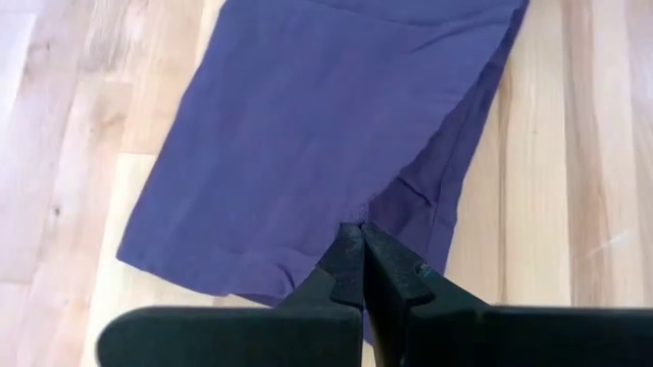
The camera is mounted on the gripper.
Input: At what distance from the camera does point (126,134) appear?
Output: 0.26 metres
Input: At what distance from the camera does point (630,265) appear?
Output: 0.23 metres
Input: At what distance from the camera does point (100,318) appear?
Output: 0.23 metres
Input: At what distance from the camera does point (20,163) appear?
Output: 0.26 metres
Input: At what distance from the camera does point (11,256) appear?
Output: 0.24 metres
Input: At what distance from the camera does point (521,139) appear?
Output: 0.24 metres
